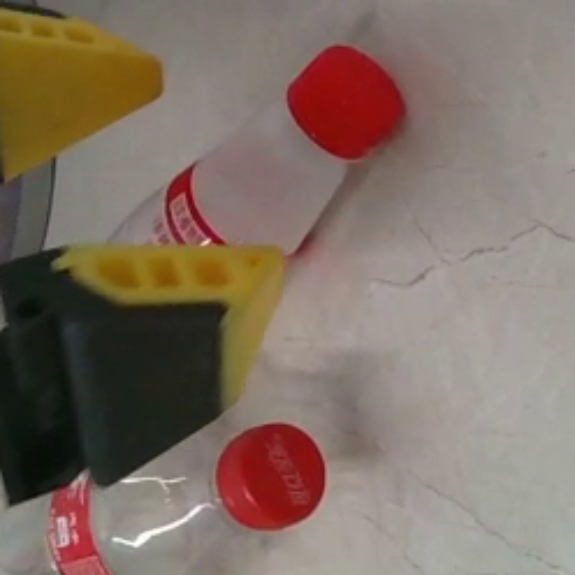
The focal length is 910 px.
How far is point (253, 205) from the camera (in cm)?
27.8
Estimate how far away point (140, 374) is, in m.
0.199
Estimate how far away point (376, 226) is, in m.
0.279
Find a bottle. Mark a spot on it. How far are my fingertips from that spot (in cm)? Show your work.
Where the fingertips would meet: at (286, 548), depth ≈ 9.3 cm
Bottle: at (265, 184), depth ≈ 27.5 cm
Ahead = object depth − fingertip depth = 27.5 − 9.3 = 18.2 cm
Right of the fingertips ≈ -0.3 cm
Down from the fingertips ≈ -4.1 cm
Straight-line distance = √(ahead² + right² + down²) = √(18.2² + (-0.3)² + (-4.1)²) = 18.7 cm
